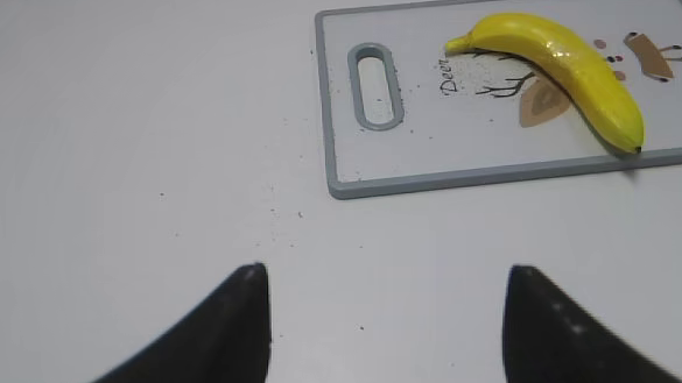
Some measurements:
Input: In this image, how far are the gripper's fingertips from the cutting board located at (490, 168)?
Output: 0.325 m
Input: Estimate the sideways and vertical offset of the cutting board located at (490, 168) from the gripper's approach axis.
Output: right 0.082 m, then down 0.087 m
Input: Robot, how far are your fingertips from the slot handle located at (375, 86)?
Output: 0.390 m
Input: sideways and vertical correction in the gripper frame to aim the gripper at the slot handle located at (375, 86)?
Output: left 0.005 m, then down 0.045 m
